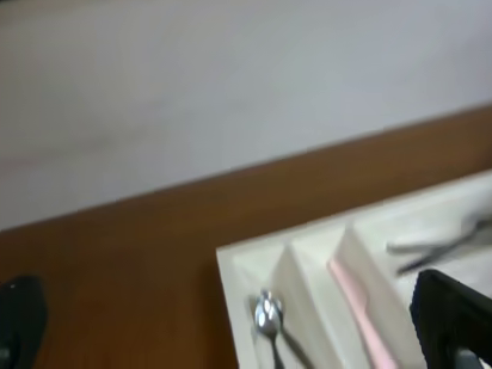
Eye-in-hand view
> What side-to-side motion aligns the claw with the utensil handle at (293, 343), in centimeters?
right 6.7 cm
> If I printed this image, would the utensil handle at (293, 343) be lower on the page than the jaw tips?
yes
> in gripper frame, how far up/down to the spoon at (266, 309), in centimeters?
down 27.8 cm
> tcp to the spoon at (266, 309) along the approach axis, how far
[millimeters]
246 mm
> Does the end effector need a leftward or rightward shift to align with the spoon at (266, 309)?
right
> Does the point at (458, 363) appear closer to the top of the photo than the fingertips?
no
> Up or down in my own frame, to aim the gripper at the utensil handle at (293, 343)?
down
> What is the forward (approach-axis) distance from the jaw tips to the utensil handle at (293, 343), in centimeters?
21.5 cm
